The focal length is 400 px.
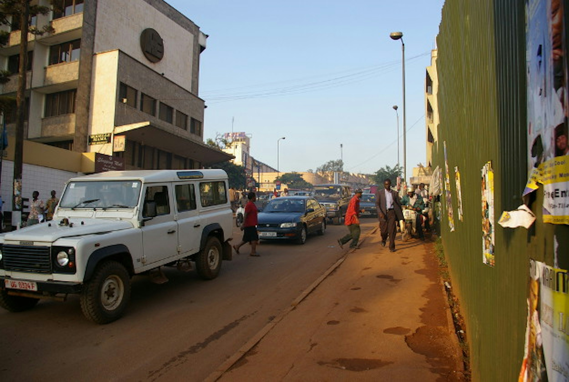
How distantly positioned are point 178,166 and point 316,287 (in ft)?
82.8

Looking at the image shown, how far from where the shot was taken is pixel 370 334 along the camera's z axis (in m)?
4.90

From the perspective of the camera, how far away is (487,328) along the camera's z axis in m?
2.73

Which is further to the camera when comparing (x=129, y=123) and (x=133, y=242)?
(x=129, y=123)

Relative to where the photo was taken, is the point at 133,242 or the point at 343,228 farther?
the point at 343,228

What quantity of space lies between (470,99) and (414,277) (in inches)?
207

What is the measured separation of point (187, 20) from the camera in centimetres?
3397

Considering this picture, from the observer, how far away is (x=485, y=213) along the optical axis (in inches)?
107

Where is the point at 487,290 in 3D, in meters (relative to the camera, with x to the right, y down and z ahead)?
(1.39, 0.68, 2.74)

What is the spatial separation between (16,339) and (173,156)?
25.6 m

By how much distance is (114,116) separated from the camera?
2348 cm

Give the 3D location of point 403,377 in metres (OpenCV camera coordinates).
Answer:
(1.13, 1.77, 3.78)

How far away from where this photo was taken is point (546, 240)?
149 cm

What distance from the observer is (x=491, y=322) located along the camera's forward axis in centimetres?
259

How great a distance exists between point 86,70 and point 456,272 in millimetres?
24895

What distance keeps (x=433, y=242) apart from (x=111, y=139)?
18.8 meters

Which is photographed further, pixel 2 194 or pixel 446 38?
pixel 2 194

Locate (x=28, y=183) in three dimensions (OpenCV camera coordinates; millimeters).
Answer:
(-11929, -328, 18594)

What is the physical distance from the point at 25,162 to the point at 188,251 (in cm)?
1508

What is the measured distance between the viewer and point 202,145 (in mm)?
27516

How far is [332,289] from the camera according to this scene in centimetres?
705

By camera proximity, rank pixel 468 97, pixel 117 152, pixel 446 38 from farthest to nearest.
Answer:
pixel 117 152 > pixel 446 38 > pixel 468 97

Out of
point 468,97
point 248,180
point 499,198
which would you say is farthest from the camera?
point 248,180
